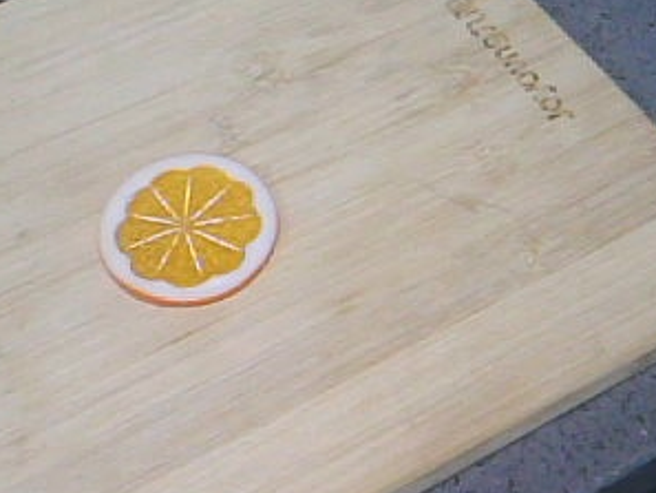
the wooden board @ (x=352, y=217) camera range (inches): 13.9
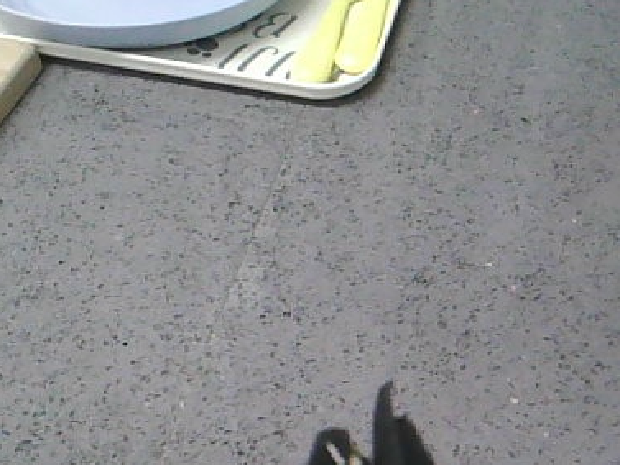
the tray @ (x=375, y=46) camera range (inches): 19.0
